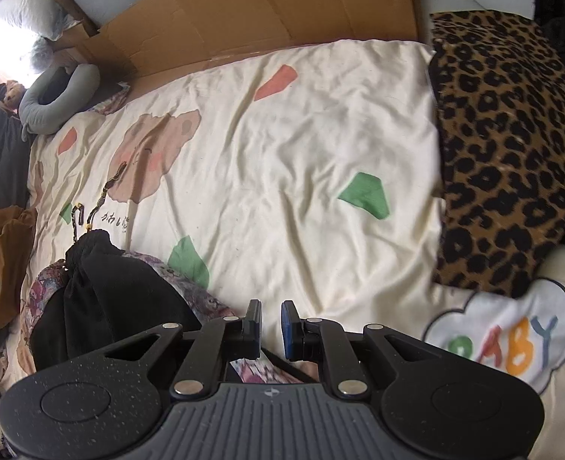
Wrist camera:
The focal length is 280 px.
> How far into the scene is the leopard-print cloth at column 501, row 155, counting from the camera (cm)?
Around 17.4 cm.
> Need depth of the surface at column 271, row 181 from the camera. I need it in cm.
Around 30.6 cm.
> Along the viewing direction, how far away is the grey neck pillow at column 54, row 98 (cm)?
Around 53.3 cm.
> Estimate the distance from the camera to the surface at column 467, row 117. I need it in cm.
Around 18.8 cm.
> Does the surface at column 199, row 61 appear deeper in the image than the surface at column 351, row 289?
Yes.
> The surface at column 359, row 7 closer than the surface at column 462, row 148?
No.
